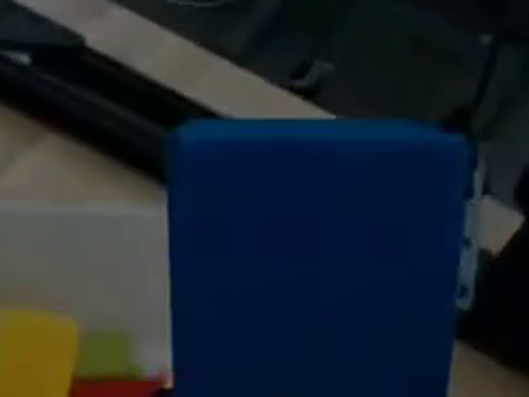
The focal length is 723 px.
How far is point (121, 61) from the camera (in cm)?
50.0
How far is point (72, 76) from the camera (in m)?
0.452
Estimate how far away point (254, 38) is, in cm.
260.4
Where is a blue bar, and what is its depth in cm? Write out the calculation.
Position in the image: (318, 380)
Opposite edges: (174, 382), (448, 382)
Span in the image = 448 - 174 = 274 px
Actual span ≈ 3.0 cm
Distance from the camera = focal length × actual span / span in the image = 723 × 3.0 / 274 = 7.9 cm
